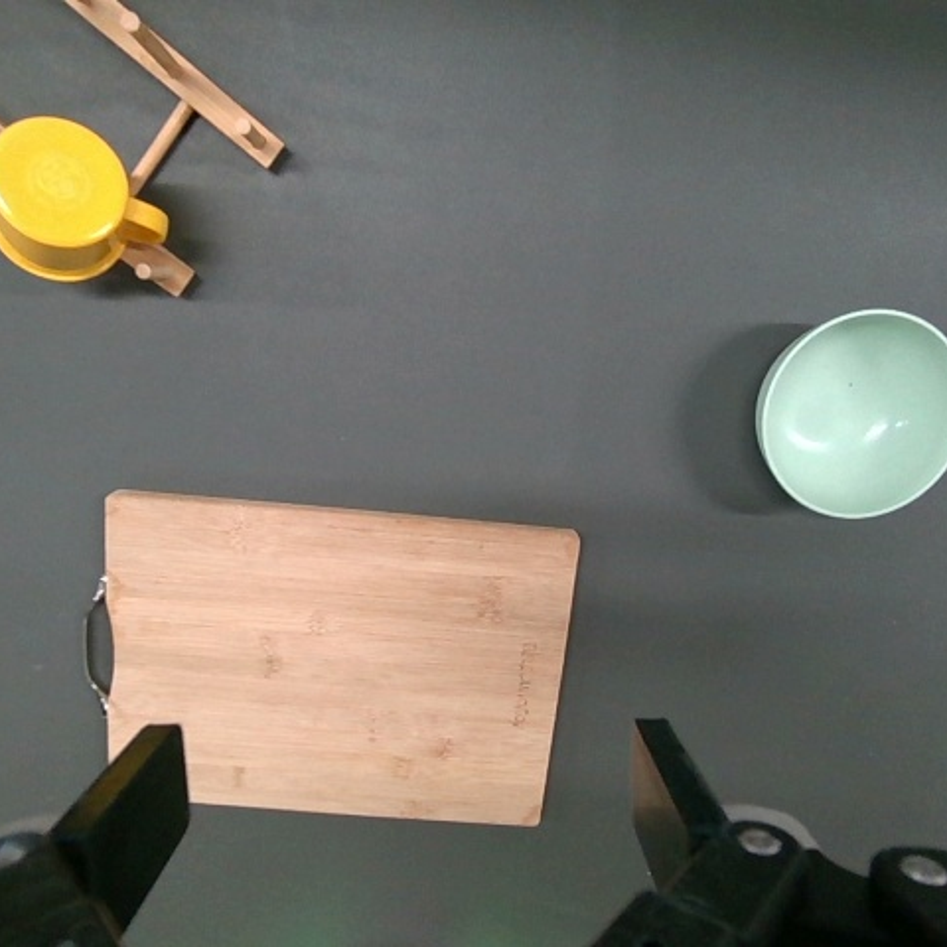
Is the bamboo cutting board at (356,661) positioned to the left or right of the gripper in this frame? left
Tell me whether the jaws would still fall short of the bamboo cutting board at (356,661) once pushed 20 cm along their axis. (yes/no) Yes
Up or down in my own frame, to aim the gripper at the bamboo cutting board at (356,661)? Down
